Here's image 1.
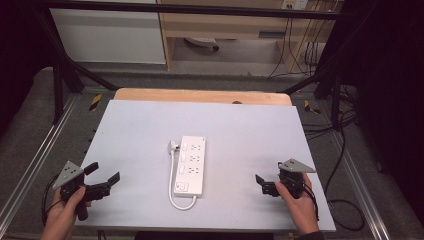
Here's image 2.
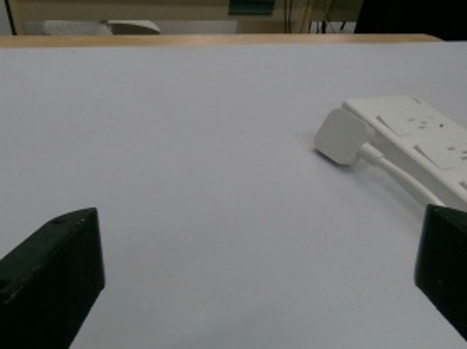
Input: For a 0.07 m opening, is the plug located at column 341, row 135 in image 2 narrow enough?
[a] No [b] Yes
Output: [b] Yes
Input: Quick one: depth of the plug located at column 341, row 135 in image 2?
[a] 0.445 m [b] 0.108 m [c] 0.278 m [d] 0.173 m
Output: [c] 0.278 m
